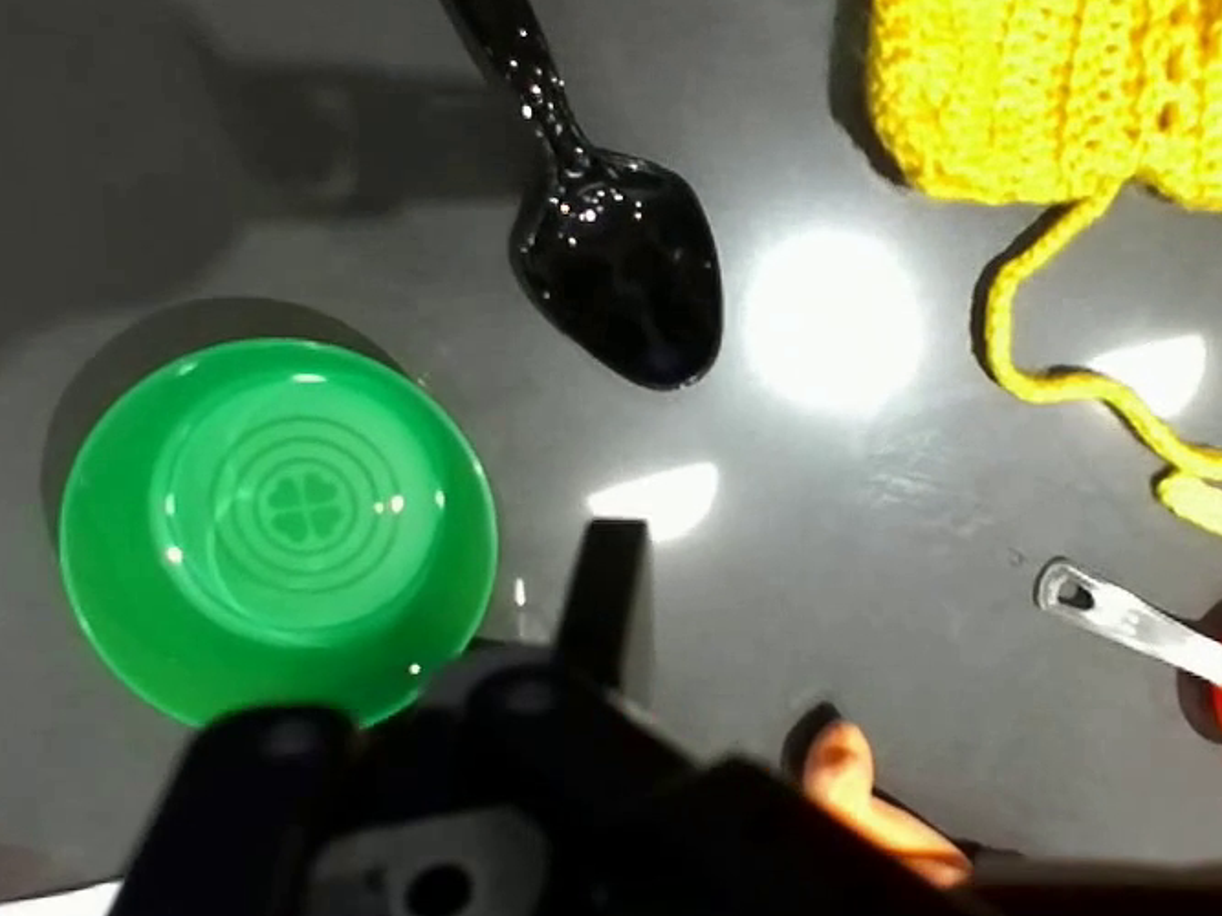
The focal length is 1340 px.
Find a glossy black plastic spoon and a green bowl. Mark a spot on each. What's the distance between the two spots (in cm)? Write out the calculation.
Glossy black plastic spoon: pixel (611, 240), depth: about 40.5 cm
Green bowl: pixel (277, 501), depth: about 42.3 cm
Difference across the image: about 13.3 cm
Depth difference = 42.3 - 40.5 = 1.8 cm
Distance = sqrt(difference across the image^2 + depth difference^2) = sqrt(13.3^2 + 1.8^2) = 13.4 cm
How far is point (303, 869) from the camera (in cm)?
9.3
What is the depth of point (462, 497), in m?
0.416
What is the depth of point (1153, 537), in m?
0.484
